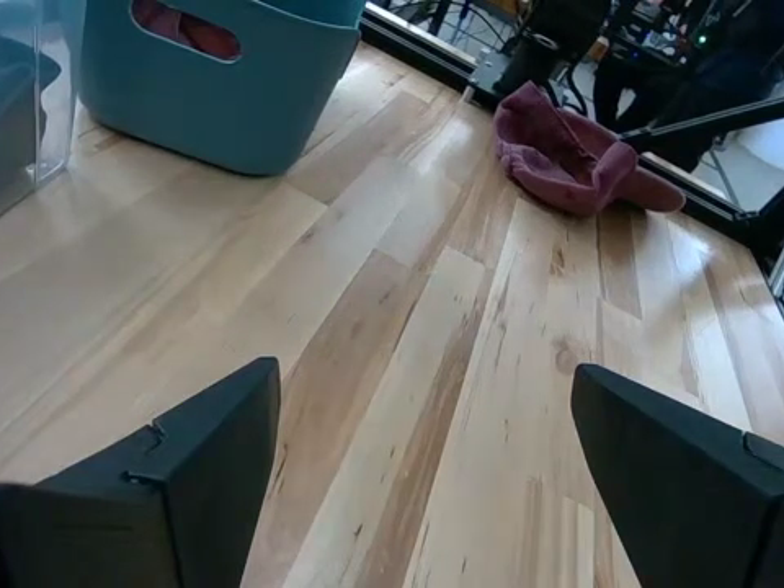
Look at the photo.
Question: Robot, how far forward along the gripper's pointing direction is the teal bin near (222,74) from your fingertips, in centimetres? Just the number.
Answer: 25.1

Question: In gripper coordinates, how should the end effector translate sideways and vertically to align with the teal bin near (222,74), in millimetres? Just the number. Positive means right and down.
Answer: -116, -75

